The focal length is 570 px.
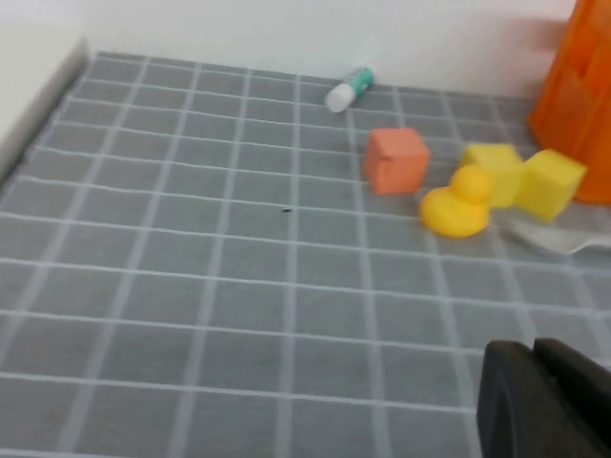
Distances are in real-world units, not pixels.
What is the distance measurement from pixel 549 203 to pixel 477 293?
109 mm

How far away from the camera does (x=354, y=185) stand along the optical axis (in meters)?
0.456

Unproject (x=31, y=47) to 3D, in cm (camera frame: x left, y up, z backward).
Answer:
(25.1, 17.6, -54.0)

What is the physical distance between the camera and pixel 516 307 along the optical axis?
1.225ft

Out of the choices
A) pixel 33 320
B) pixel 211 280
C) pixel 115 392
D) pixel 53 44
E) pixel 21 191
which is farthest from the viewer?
pixel 53 44

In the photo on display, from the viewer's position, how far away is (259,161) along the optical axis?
18.33 inches

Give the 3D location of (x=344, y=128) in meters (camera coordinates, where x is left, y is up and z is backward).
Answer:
(-0.038, 0.098, -0.520)

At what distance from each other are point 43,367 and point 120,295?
0.198 feet

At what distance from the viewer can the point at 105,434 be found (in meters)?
0.276

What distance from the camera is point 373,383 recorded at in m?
0.317

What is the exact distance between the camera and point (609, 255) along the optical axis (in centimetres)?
42.4

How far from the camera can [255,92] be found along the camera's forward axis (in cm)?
55.5

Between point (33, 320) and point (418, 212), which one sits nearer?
point (33, 320)

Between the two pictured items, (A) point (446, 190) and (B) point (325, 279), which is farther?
(A) point (446, 190)

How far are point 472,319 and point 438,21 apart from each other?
32.4 cm

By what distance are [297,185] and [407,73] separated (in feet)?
0.724

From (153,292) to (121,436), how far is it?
9.5 cm

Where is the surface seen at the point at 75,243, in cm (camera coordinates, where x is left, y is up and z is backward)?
(14.5, -0.4, -37.2)

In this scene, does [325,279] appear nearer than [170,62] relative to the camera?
Yes

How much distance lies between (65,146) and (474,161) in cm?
31.4

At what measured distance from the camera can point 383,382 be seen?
1.044 feet

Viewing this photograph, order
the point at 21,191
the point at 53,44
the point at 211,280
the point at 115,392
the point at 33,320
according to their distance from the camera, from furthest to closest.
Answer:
the point at 53,44 > the point at 21,191 > the point at 211,280 > the point at 33,320 > the point at 115,392

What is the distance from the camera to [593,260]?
41.7cm
